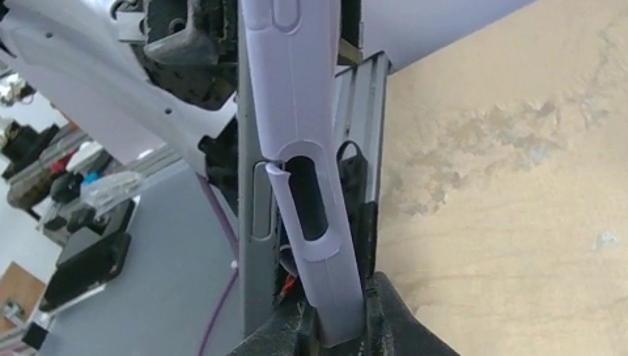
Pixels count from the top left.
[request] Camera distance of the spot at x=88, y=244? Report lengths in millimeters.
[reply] approx. 856 millimetres
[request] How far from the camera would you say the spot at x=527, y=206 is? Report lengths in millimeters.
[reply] approx. 416 millimetres
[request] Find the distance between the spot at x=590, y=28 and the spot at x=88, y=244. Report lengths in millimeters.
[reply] approx. 718 millimetres
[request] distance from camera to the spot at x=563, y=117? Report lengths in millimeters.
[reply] approx. 457 millimetres
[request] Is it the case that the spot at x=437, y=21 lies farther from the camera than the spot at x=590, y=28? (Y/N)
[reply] Y
